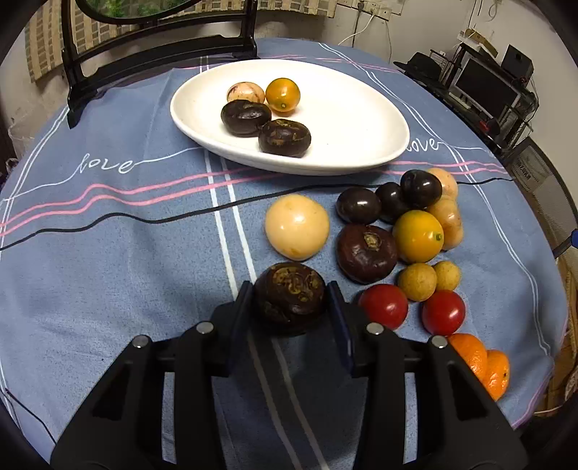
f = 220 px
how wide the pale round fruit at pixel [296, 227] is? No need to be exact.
4 cm
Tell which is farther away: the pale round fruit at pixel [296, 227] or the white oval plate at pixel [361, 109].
The white oval plate
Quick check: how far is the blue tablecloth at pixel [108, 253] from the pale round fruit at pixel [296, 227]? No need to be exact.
13 cm
